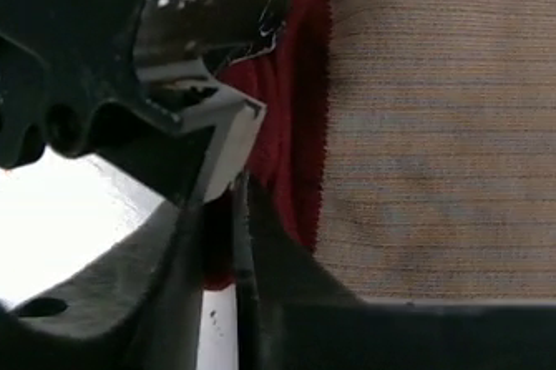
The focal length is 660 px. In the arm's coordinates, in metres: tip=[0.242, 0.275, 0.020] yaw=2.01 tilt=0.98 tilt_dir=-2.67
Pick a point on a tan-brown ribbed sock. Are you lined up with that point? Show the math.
Tan-brown ribbed sock: at (546, 133)
Going straight down, the gripper lands at: (220, 190)
Gap right in the image ≈ 0.080 m
Gap up in the image ≈ 0.014 m
Image right, in the arm's axes = (cos(yaw), sin(yaw)) = (cos(2.01), sin(2.01)) = (-0.425, 0.905)
Image up, in the arm's axes = (-sin(yaw), cos(yaw)) = (-0.905, -0.425)
Move = gap right × image right + gap up × image up = 0.080 × (-0.425, 0.905) + 0.014 × (-0.905, -0.425) = (-0.047, 0.066) m
New position = tip + move = (0.242, 0.275) + (-0.047, 0.066) = (0.195, 0.341) m
Distance to move = √((-0.047)² + 0.066²) = 0.081 m
Lined up (within 0.02 m)? 0.081 ≥ 0.02, so no
